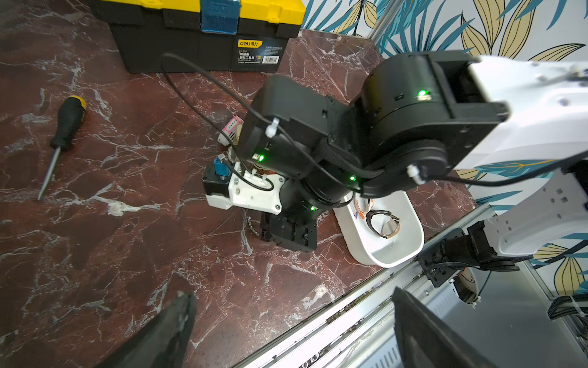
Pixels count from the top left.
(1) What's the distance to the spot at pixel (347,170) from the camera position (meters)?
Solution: around 0.159 m
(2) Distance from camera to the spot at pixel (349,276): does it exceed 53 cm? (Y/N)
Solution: N
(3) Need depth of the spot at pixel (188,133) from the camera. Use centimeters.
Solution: around 39.2 cm
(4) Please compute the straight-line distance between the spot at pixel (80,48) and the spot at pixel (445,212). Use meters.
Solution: around 0.900 m
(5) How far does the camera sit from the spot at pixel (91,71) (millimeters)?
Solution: around 370 mm
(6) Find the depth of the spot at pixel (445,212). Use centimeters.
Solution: around 57.8 cm
